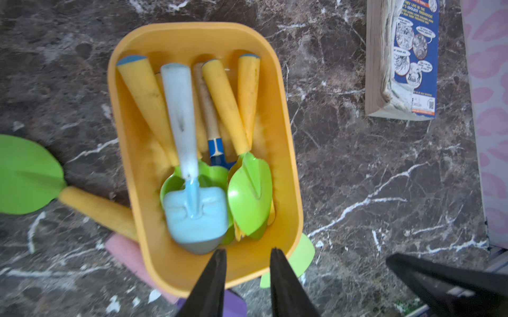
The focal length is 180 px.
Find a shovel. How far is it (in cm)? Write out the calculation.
Pixel: (194, 206)
Edges: (165, 65), (205, 252)
Apparent size = √((205 - 165)² + (252 - 65)²) = 191 px
Real size ≈ 19.6 cm
Distance = focal length × real size / apparent size = 180 × 19.6 / 191 = 18.5 cm
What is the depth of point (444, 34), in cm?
35.1
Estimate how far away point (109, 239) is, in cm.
19.0
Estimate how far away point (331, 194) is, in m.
0.288
